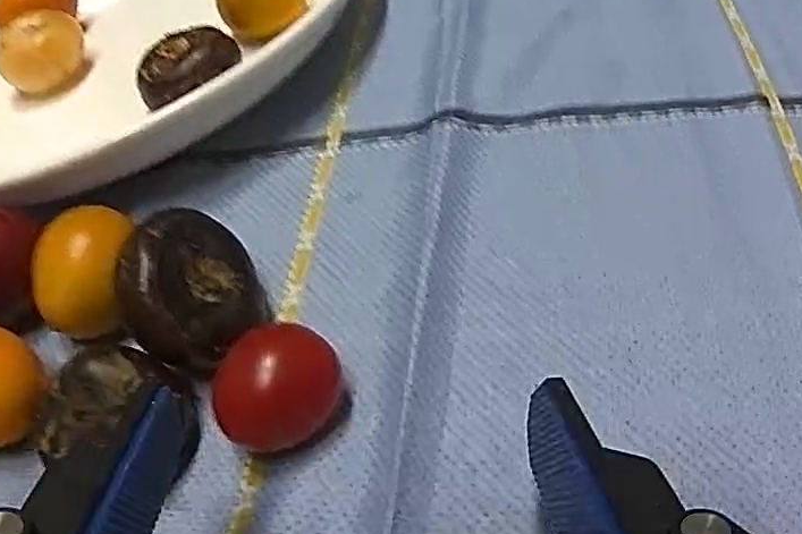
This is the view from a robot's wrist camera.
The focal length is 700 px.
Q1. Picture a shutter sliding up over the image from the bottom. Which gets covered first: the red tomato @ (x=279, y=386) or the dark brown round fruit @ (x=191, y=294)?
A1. The red tomato

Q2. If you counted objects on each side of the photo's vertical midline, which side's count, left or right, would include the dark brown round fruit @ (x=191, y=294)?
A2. Left

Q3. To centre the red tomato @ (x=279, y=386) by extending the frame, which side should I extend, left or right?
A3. Left

